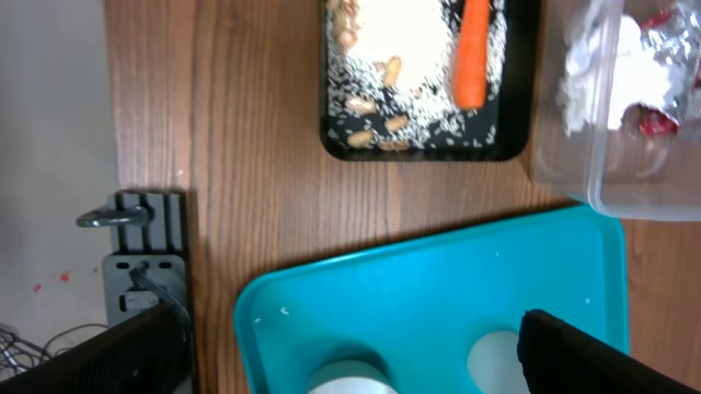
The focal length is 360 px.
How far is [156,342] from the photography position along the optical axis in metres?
0.084

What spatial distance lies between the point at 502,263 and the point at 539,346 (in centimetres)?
31.4

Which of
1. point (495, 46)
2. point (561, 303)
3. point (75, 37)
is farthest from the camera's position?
point (75, 37)

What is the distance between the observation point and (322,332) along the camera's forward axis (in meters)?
0.366

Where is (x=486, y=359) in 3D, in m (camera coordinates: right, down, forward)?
(0.142, 0.171, 0.373)

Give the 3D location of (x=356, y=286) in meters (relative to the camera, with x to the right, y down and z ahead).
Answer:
(0.004, 0.090, 0.362)

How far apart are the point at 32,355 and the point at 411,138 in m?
1.447

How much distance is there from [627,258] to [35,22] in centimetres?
140.8

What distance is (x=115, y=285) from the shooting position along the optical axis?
12.20 inches

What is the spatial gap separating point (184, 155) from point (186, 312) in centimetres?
14.3

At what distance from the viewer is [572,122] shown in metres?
0.304

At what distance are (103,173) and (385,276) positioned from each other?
104.9 cm

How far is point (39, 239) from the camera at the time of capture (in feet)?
3.505

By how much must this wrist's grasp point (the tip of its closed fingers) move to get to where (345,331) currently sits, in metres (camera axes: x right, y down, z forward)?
(-0.006, 0.105, 0.274)

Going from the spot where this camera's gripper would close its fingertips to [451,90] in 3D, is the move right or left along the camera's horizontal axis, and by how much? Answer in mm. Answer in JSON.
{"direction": "right", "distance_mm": 93}

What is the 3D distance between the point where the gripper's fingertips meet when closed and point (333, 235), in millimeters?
259

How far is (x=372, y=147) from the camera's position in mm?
340

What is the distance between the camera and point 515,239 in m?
0.374

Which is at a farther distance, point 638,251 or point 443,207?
point 638,251

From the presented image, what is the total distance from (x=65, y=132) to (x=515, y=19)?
47.35 inches

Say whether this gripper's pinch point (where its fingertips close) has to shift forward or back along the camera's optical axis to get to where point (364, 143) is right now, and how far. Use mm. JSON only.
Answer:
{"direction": "forward", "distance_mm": 241}

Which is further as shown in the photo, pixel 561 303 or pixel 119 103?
pixel 561 303

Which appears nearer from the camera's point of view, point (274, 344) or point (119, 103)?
point (119, 103)

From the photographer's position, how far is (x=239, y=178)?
334 mm

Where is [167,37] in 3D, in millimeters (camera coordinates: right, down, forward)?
(-161, -139, 306)

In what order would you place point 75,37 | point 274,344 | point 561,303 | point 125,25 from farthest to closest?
point 75,37 → point 561,303 → point 274,344 → point 125,25

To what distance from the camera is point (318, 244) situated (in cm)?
35.3
